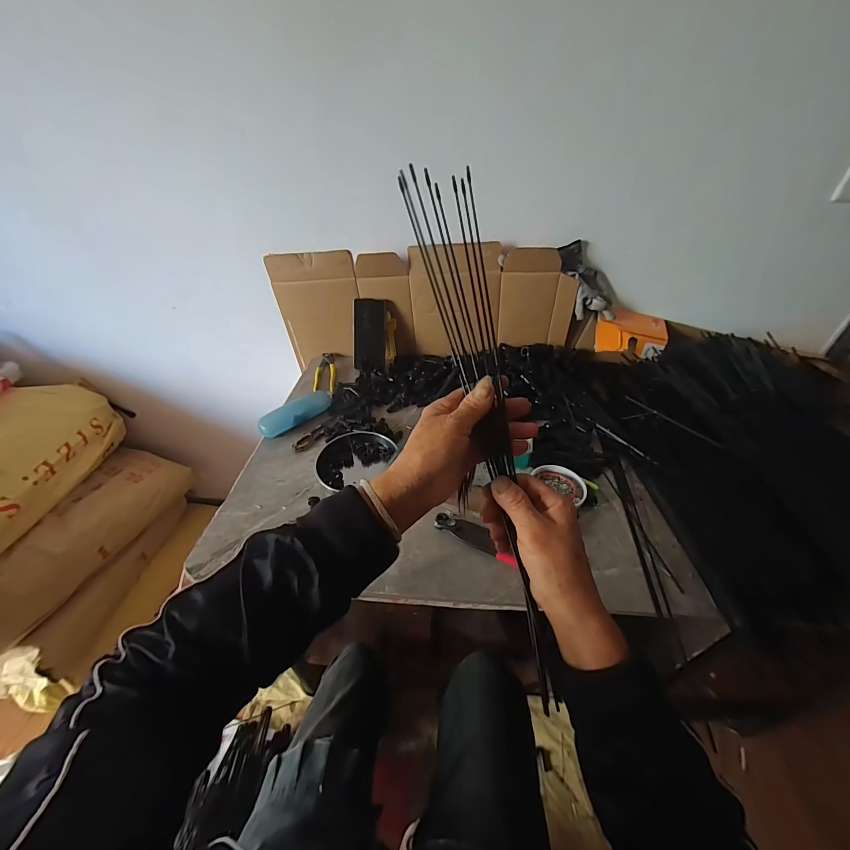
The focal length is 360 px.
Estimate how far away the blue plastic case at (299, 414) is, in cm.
71.3
